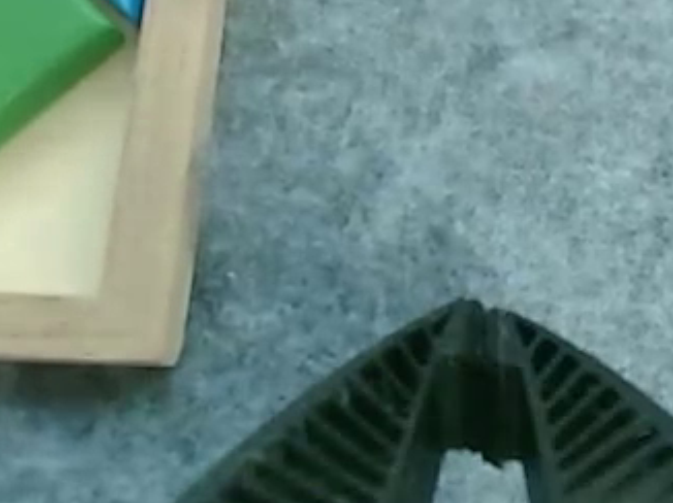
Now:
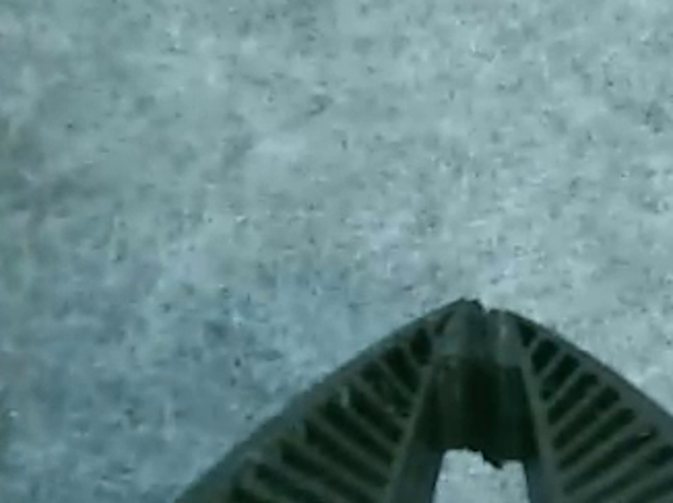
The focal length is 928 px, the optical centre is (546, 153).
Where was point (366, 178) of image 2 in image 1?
[605, 113]
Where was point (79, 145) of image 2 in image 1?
[330, 22]
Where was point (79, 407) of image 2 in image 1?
[294, 281]
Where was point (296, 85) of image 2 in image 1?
[549, 4]
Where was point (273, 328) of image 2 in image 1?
[492, 245]
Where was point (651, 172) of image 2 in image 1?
out of view
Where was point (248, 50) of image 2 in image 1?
out of view
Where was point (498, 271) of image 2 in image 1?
out of view
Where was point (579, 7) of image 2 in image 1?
out of view
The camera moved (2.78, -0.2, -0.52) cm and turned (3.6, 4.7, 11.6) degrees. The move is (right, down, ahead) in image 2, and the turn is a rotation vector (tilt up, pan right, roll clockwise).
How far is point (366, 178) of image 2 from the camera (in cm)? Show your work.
Same point in image 1: (605, 113)
Lens distortion: small
With the camera's turn undone = (605, 113) rotated by (-3.6, -4.7, -11.6) degrees = (526, 168)
Disparity in x = 526 - 366 = 160 px
Pixels from centre = 526 - 546 = -20 px
Depth = (focal length * move right - pixels from centre * move ahead) / disparity = (928 * 2.78 - (-20) * (-0.52)) / 160 = (2579.84 - 10.4) / 160 = 2569.44 / 160 = 16.1 cm
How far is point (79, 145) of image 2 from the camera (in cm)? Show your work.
Same point in image 1: (330, 22)
Lens distortion: small
With the camera's turn undone = (330, 22) rotated by (-3.6, -4.7, -11.6) degrees = (233, 133)
Disparity in x = 233 - 79 = 154 px
Pixels from centre = 233 - 546 = -313 px
Depth = (focal length * move right - pixels from centre * move ahead) / disparity = (928 * 2.78 - (-313) * (-0.52)) / 154 = (2579.84 - 162.76) / 154 = 2417.08 / 154 = 15.7 cm
